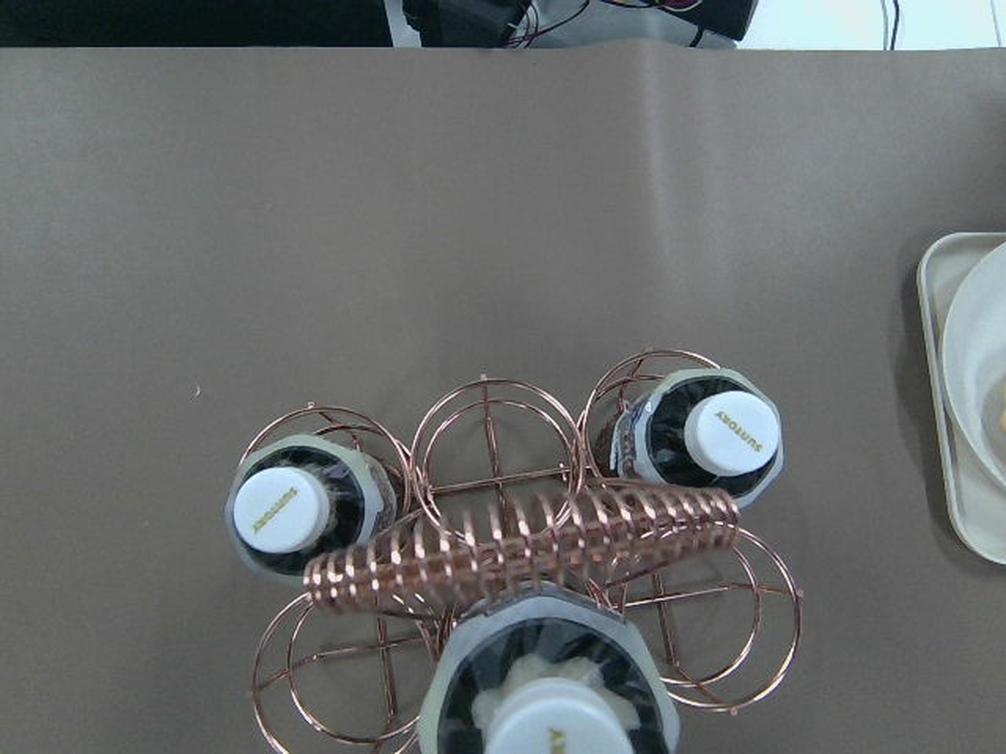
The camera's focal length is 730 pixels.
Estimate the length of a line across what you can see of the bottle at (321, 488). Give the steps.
Real size ≈ 6.5 cm
Edge pixels: (235, 546), (370, 457)
Apparent size = sqrt((370 - 235)^2 + (546 - 457)^2) = 162 px
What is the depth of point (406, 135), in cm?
51.6
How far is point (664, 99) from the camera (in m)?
0.525
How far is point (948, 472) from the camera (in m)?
0.458
